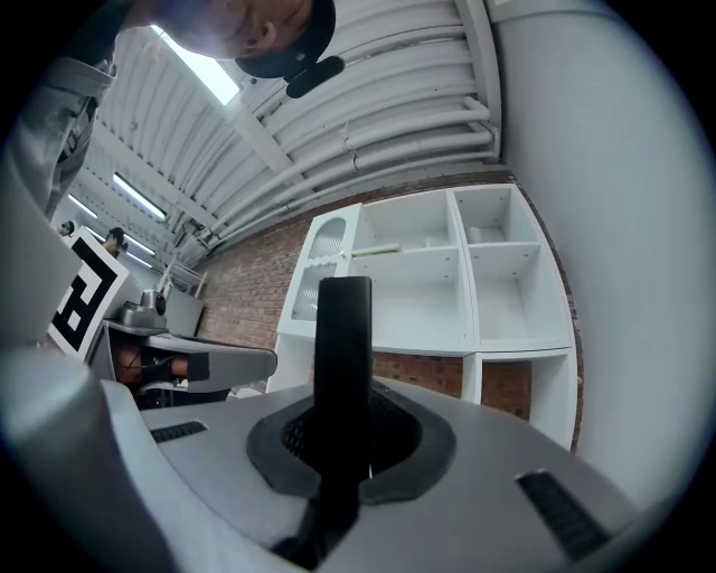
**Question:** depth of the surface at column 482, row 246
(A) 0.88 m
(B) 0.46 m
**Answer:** B

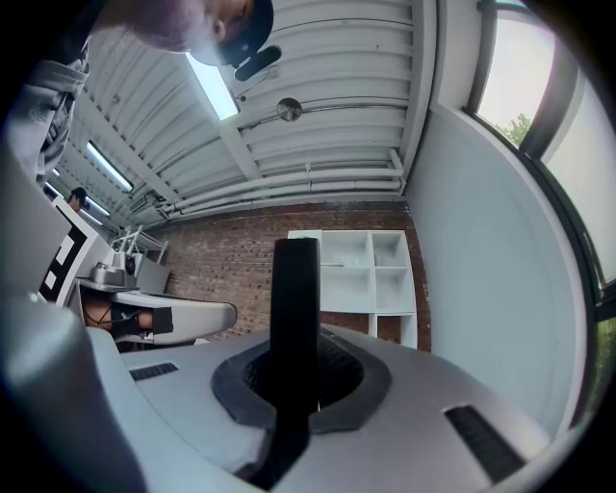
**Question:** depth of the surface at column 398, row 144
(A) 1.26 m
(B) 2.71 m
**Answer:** A

